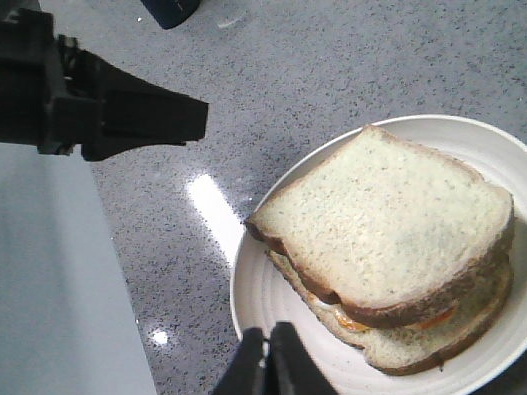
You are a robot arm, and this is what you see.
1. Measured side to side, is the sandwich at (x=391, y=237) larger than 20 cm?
Nope
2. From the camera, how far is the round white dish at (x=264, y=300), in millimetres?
Along the camera's viewing axis, the round white dish at (x=264, y=300) is 330 mm out.
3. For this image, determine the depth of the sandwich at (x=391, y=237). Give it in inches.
Looking through the camera, the sandwich at (x=391, y=237) is about 10.1 in away.
